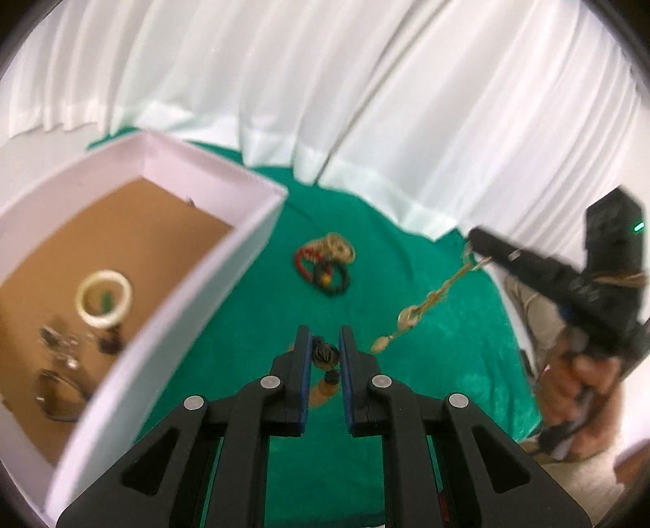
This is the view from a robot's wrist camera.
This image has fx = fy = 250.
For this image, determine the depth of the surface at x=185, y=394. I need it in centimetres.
20.0 centimetres
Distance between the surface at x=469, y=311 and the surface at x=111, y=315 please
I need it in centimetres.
67.1 centimetres
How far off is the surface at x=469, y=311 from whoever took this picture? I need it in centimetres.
53.1 centimetres
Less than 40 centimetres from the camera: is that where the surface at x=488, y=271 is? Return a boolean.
false
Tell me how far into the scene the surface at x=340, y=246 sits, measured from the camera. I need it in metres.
0.463 metres
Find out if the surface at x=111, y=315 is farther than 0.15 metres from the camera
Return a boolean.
true
